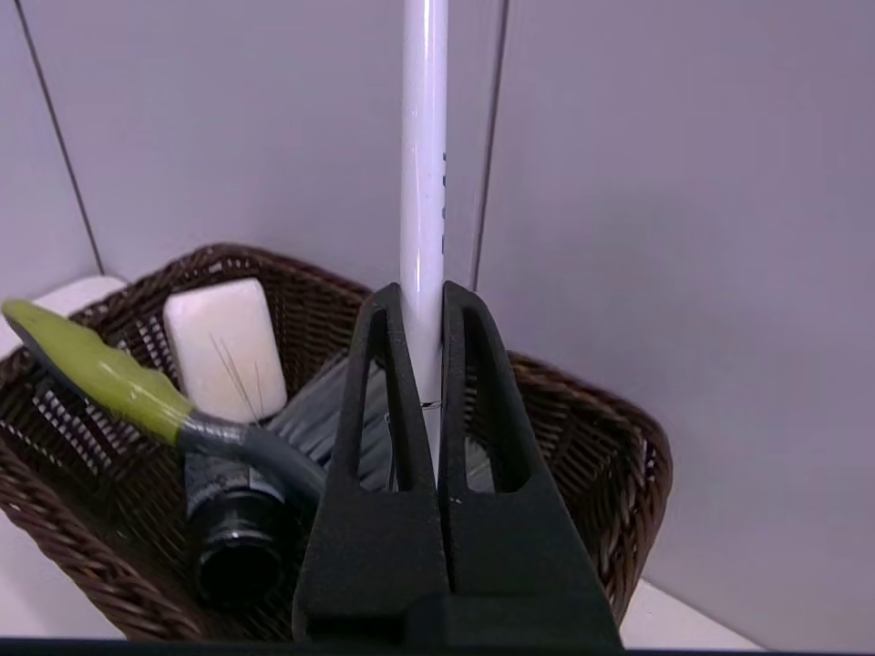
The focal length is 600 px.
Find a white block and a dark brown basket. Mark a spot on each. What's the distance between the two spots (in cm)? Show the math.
White block: at (220, 331), depth ≈ 38.8 cm
Dark brown basket: at (82, 479), depth ≈ 37.6 cm
Offset in the image plane ≈ 12.7 cm
Depth offset = 38.8 - 37.6 = 1.2 cm
Distance = √(offset in the image plane² + depth offset²) = √(12.7² + 1.2²) = 12.8 cm
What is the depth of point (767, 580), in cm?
29.2
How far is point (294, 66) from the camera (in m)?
0.348
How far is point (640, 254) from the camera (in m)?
0.268
